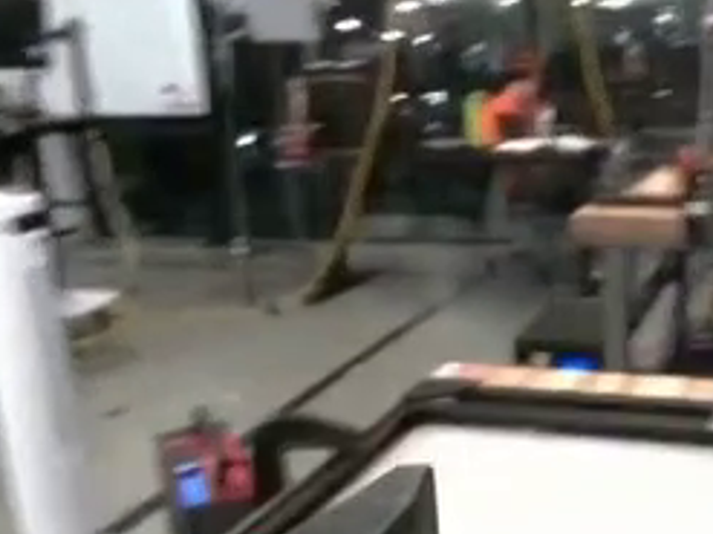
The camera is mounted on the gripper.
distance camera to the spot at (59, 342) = 2.29 meters
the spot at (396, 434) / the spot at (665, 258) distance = 1.64 meters
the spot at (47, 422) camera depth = 2.30 meters
